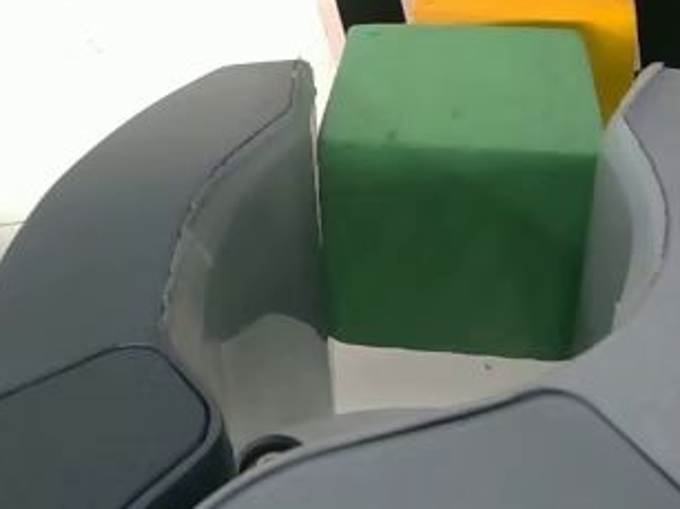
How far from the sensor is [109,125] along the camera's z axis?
0.28m

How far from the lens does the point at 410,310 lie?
12.1cm

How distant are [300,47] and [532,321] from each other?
151mm

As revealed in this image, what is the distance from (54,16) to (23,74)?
25mm

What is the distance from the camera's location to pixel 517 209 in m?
0.11

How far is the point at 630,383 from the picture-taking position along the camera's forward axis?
6.7 centimetres

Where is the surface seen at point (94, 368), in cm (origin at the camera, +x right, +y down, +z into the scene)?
(-2.2, 1.0, 7.6)

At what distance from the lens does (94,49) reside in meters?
0.26

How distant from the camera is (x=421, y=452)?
63 mm

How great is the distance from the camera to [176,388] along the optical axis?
0.07m

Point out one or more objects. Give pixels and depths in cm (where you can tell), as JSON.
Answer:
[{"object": "yellow cube", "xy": [532, 5]}, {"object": "green cube", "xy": [459, 184], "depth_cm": 10.9}]

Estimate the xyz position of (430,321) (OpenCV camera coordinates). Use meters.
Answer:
(0.012, 0.009, 0.122)

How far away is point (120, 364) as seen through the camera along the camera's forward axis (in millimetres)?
76
